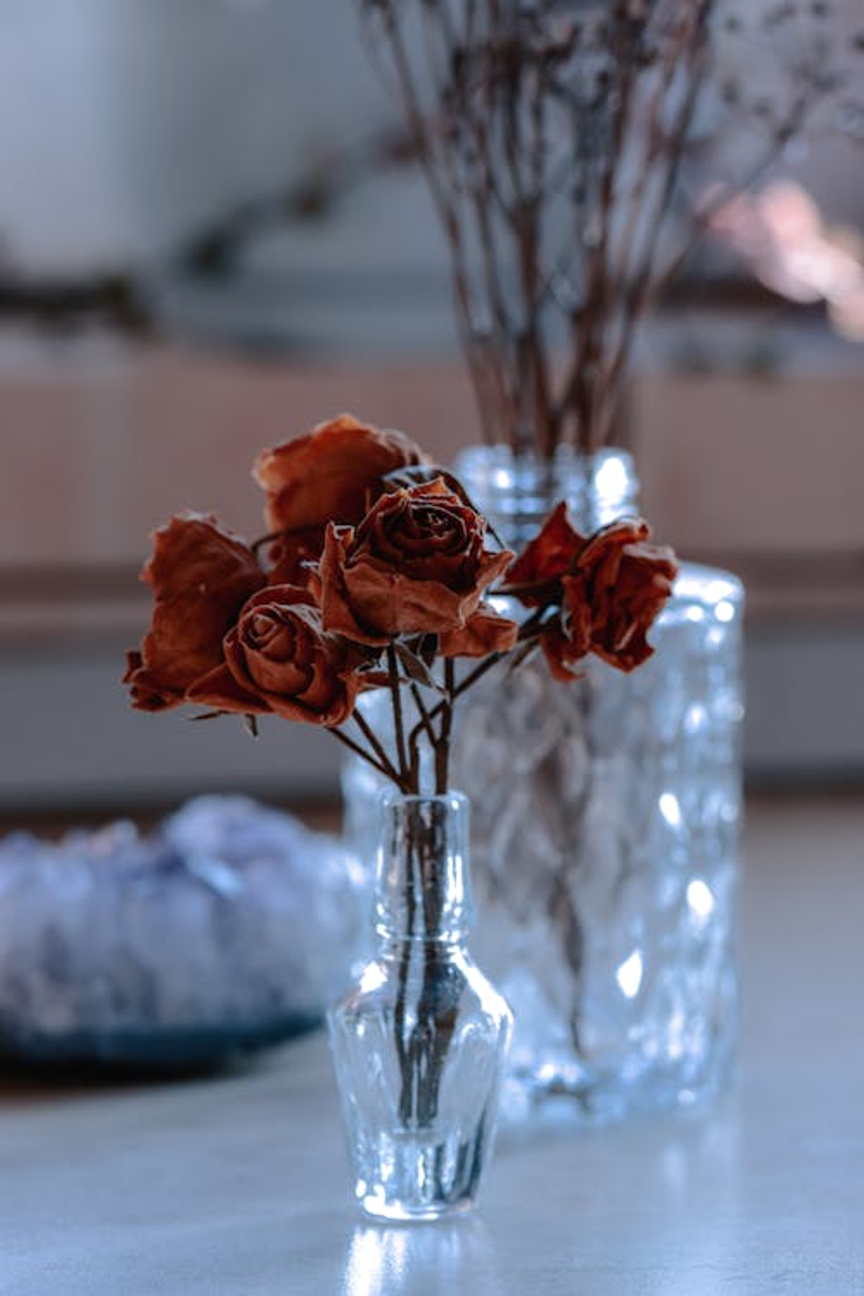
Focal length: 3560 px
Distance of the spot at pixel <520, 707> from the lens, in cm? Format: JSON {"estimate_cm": 90.9}
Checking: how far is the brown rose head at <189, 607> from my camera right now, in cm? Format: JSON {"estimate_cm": 79.1}
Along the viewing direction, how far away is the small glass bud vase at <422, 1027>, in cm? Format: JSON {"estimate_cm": 81.4}
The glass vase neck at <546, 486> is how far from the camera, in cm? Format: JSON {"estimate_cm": 90.8}
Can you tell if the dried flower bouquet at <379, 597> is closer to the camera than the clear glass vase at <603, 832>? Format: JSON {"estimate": true}
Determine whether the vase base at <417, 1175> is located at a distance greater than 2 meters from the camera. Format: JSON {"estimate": false}
